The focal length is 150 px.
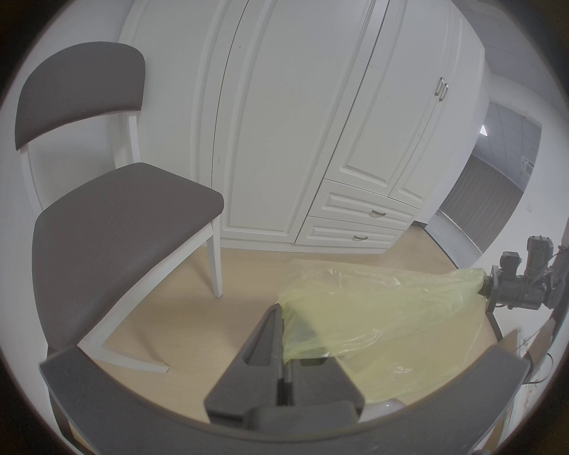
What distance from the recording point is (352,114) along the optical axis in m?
0.415

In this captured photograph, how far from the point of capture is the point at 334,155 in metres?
0.510

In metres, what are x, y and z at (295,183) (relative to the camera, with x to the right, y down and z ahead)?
(0.041, -0.166, 0.563)

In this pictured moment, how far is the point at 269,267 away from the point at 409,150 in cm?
85.8

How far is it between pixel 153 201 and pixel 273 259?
0.616m

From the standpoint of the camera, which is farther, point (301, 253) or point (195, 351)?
point (301, 253)

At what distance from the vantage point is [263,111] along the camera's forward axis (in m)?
0.381

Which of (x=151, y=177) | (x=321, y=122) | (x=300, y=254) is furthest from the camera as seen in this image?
(x=300, y=254)

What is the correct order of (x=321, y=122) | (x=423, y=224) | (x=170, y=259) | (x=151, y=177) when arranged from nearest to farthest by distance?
(x=170, y=259) → (x=151, y=177) → (x=321, y=122) → (x=423, y=224)

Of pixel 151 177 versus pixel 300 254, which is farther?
pixel 300 254

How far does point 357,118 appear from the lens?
0.423 meters

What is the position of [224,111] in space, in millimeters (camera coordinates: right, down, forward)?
(-170, -335, 360)

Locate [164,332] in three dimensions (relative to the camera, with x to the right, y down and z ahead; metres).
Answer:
(-0.406, 0.356, 0.376)

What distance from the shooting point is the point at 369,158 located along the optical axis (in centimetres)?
53.3

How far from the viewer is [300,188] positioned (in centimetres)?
57.9

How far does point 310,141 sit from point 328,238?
1.685 feet

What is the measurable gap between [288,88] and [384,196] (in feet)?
2.084

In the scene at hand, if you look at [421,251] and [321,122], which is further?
[421,251]

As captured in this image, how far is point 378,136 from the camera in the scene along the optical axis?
47.3cm

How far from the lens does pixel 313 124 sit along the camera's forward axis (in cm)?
42.7

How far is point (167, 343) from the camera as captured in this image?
35.3 centimetres

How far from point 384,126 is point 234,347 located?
95.4 cm

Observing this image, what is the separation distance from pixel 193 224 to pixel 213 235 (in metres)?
0.117
